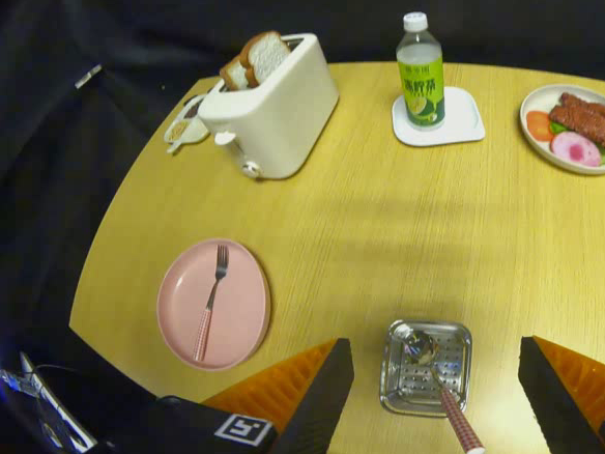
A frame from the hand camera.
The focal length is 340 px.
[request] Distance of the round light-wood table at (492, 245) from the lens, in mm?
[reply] 355 mm
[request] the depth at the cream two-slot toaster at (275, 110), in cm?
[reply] 43.9 cm
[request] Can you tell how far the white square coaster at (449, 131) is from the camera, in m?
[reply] 0.451 m
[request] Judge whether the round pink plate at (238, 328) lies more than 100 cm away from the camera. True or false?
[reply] False
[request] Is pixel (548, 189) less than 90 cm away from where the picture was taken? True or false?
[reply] True
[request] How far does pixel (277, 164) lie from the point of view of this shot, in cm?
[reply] 50.5 cm
